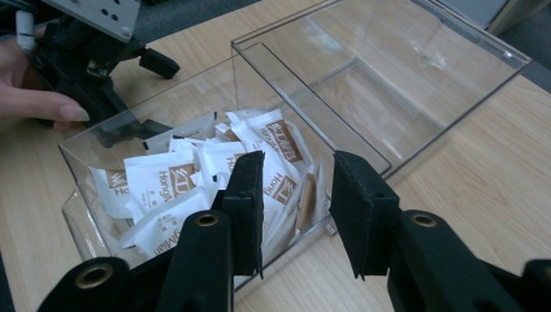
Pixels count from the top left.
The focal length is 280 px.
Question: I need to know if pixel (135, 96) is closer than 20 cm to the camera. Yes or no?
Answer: No.

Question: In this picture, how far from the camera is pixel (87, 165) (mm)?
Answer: 209 mm.

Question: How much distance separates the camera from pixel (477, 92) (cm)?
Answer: 27.8 cm.

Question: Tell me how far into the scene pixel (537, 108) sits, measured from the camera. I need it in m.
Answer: 0.349 m.

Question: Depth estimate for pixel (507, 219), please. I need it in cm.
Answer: 27.5 cm.

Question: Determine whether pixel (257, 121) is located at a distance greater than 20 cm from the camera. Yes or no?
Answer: Yes.

